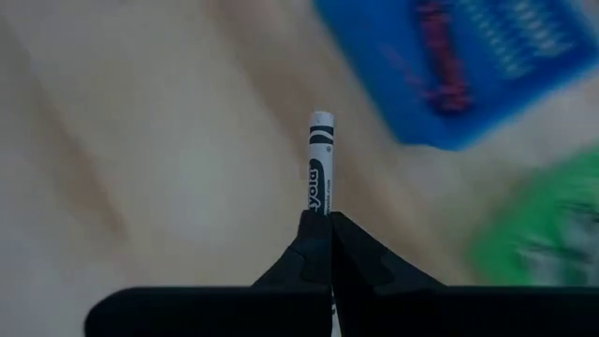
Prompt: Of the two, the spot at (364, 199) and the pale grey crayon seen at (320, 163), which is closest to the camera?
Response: the pale grey crayon seen at (320, 163)

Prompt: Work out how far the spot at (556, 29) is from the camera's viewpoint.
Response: 171 millimeters

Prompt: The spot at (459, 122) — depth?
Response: 204 millimeters

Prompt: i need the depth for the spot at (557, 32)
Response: 171 millimeters

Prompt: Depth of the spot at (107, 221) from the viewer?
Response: 180 millimeters

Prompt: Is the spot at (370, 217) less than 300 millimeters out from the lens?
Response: yes

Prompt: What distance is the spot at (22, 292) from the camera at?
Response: 170 millimeters

